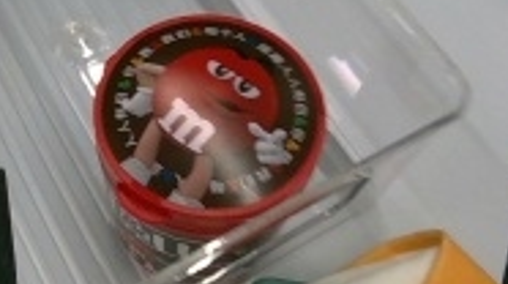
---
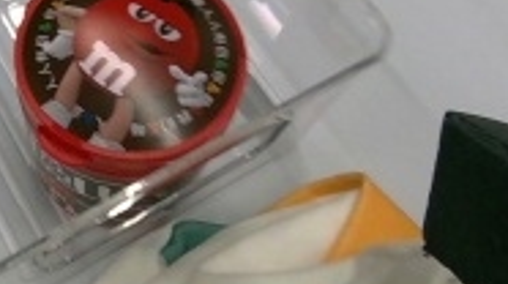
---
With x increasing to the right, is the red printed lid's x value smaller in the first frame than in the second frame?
no
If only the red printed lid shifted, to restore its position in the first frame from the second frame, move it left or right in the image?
right
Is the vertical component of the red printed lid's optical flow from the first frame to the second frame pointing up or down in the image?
up
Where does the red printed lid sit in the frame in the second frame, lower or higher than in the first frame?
higher
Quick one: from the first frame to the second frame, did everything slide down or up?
up
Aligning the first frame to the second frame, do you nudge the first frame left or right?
left
